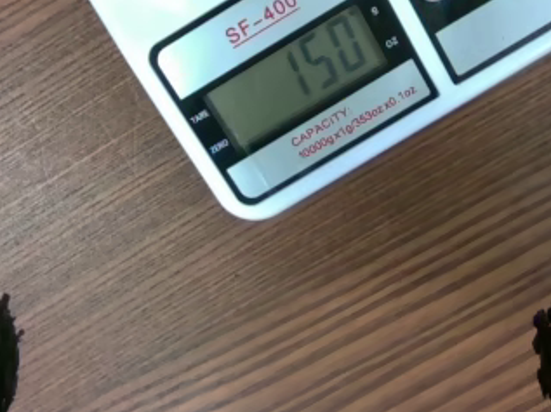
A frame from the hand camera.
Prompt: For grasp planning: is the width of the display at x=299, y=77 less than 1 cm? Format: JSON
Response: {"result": false}

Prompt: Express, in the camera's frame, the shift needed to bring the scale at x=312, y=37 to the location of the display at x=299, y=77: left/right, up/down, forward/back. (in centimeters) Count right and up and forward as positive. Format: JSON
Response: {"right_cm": 0, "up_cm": -1, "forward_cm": 0}

